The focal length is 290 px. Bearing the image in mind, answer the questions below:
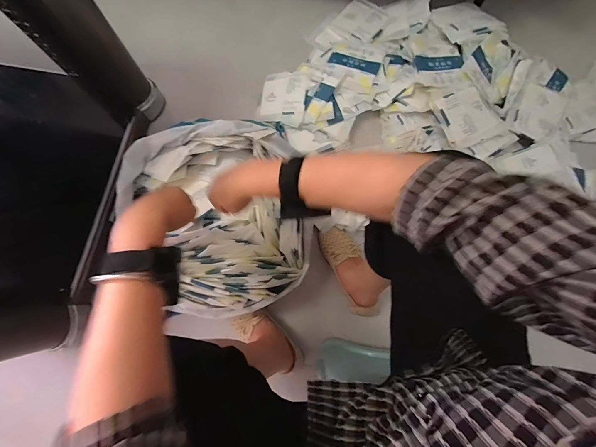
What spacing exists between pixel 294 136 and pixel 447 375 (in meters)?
0.701

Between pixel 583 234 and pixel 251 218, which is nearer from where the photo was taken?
pixel 583 234

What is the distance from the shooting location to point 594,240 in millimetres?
193

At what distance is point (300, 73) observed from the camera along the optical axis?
880mm

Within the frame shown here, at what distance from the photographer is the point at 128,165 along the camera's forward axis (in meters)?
0.599

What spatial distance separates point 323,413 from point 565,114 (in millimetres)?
1048

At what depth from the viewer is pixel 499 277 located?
0.226 meters

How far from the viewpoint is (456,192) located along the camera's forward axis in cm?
25.5

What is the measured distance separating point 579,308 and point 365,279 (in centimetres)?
52.4

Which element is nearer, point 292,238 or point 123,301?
point 123,301

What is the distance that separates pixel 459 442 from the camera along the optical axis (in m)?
0.200

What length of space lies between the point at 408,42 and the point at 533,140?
0.454 meters

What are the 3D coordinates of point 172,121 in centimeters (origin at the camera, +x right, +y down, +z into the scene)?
(-42.3, -34.4, 94.8)

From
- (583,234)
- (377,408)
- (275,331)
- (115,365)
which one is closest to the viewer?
(583,234)

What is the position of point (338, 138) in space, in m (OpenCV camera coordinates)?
(0.118, -0.256, 0.871)

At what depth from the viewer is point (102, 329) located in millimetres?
246

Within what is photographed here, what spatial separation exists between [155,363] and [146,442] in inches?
2.27

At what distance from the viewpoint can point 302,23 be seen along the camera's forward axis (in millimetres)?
980

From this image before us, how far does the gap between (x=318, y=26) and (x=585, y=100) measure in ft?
2.796

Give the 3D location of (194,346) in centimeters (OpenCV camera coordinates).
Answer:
(-14.8, 17.4, 42.0)

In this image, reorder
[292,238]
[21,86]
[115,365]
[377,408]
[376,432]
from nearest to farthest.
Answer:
[115,365] → [376,432] → [377,408] → [292,238] → [21,86]

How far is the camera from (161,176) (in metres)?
0.595

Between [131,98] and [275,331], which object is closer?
[275,331]
